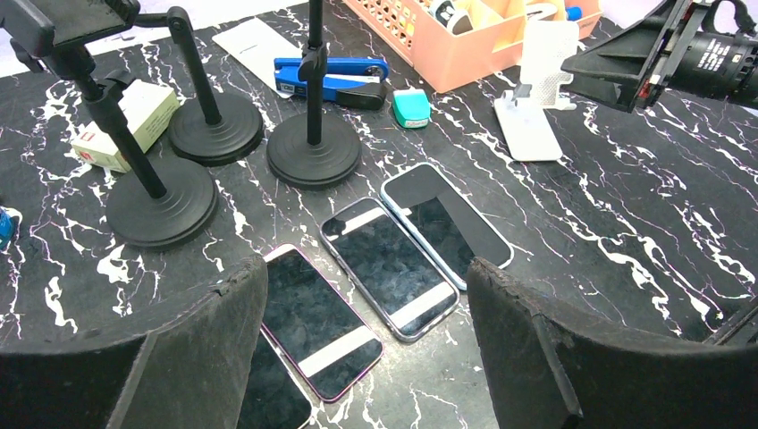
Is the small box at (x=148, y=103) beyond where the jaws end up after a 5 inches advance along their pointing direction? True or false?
true
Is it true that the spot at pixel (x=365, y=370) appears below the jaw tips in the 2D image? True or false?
true
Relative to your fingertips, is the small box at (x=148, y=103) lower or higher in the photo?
higher
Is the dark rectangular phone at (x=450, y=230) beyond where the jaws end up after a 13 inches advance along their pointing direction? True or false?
false
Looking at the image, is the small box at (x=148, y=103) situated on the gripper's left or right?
left
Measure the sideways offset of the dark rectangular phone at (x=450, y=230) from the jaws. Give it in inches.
right by 3.4 inches
